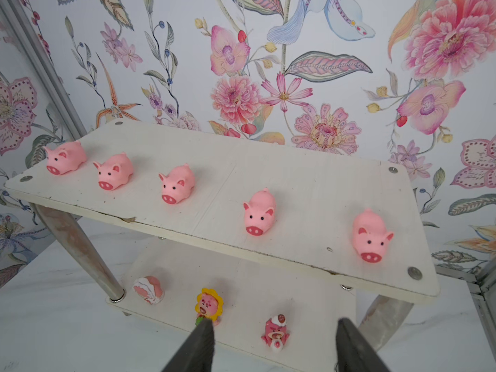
How far are the tips of the gripper jaws from the pink pig at (370, 241)? -> 0.146 m.
Looking at the fingertips, which is closer: the top board at (324, 187) or the two-tier white chrome-legged rack at (278, 280)? -> The top board.
